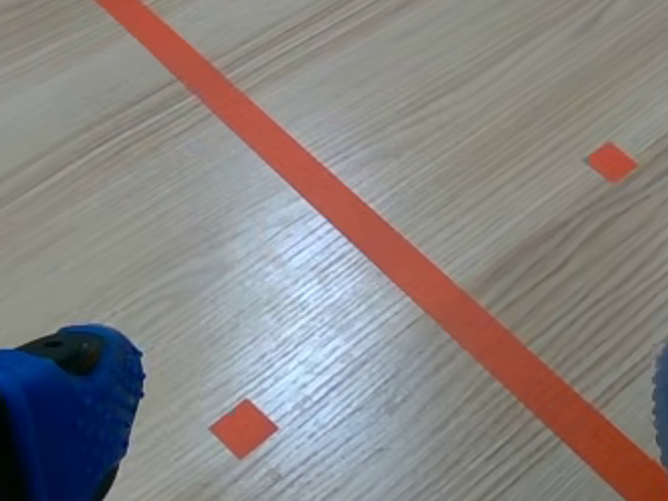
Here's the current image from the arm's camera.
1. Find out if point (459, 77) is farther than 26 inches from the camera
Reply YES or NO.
NO.
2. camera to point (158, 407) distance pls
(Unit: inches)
12.7
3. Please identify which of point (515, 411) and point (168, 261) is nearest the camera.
point (515, 411)
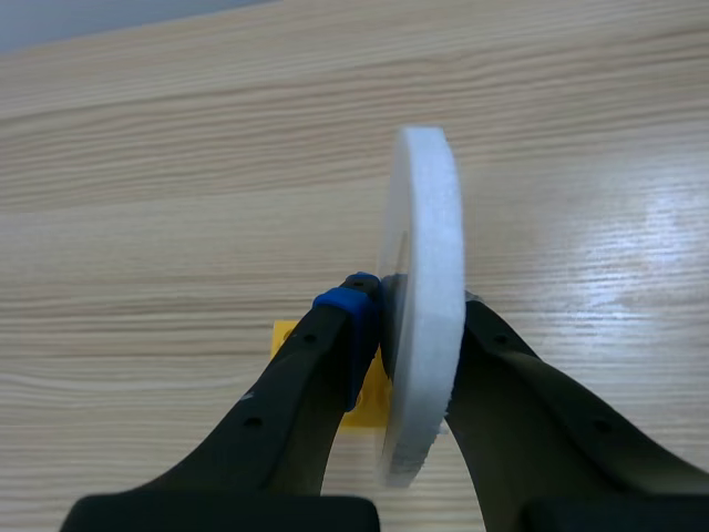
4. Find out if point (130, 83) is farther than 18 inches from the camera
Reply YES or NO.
NO.
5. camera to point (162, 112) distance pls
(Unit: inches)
10.5
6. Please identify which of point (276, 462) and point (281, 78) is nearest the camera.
point (276, 462)
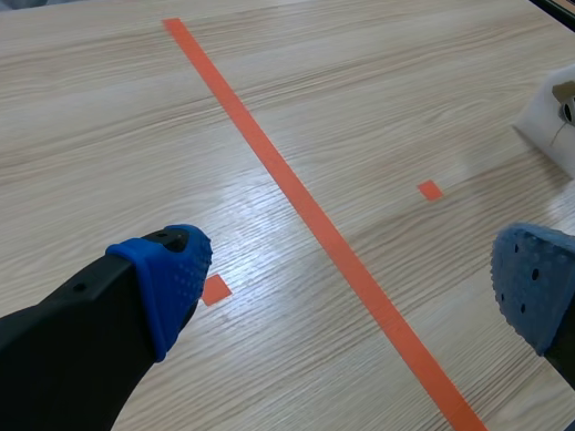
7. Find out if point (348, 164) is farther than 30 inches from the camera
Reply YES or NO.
NO.
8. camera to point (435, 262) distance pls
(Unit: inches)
13.9
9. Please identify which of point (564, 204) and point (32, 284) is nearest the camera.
point (32, 284)
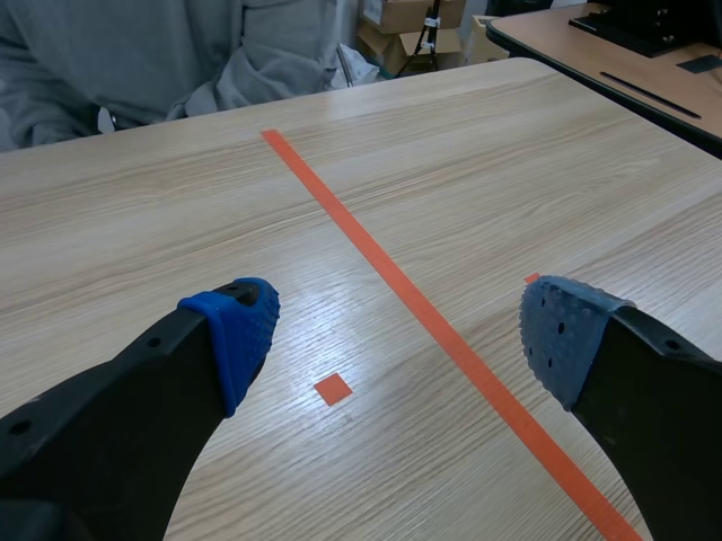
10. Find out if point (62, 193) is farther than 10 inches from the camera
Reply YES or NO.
YES.
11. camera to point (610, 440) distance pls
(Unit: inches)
3.8
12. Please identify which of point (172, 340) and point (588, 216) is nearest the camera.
point (172, 340)
